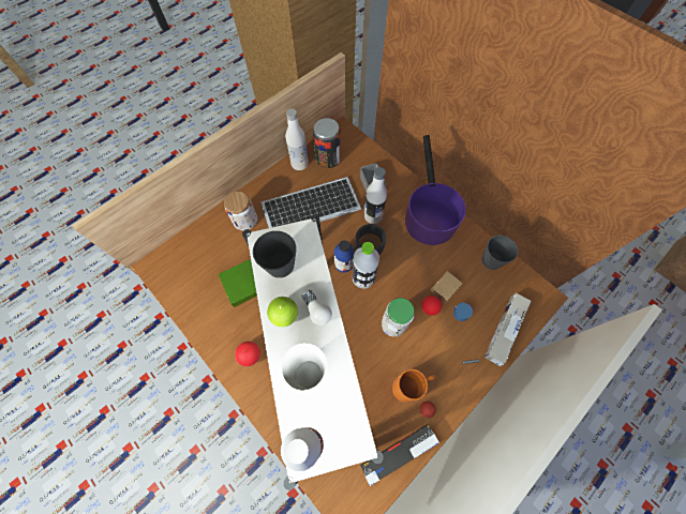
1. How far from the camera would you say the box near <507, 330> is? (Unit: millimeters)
The camera is 1018 millimetres from the box near <507, 330>.
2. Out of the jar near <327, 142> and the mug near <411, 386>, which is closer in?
The mug.
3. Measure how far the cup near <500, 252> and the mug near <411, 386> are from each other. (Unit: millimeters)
About 489 millimetres, straight-line.
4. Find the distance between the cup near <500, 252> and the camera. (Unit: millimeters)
Maybe 1137 millimetres.
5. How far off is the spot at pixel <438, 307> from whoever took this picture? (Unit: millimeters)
Roughly 1031 millimetres from the viewpoint.
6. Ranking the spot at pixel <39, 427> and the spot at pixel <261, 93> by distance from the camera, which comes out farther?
That's the spot at pixel <261, 93>.
